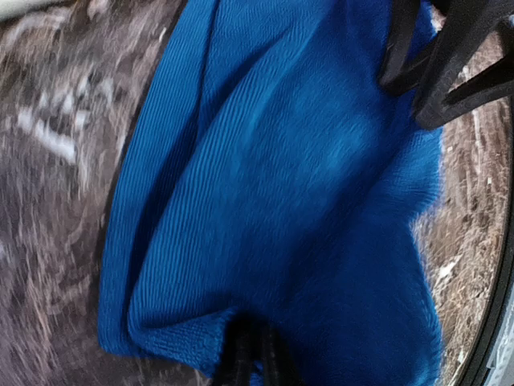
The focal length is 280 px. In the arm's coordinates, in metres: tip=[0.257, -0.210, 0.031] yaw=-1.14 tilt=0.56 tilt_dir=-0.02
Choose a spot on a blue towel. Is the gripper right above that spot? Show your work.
Blue towel: pixel (277, 180)
Spot straight below the gripper: (256, 340)
Offset right in the picture: about 0.011 m
Offset up in the picture: about 0.060 m
Picture right, in the arm's axes = (cos(yaw), sin(yaw)) = (cos(-1.14), sin(-1.14)) = (0.418, -0.909)
Picture up, in the arm's axes = (-sin(yaw), cos(yaw)) = (0.909, 0.418)
Move = offset right * picture right + offset up * picture up = 0.011 * (0.418, -0.909) + 0.060 * (0.909, 0.418) = (0.059, 0.015) m
New position = tip + move = (0.257, -0.210) + (0.059, 0.015) = (0.316, -0.195) m
Distance to move = sqrt(0.059^2 + 0.015^2) = 0.061 m
Lined up (within 0.02 m)? 0.061 >= 0.02, so no
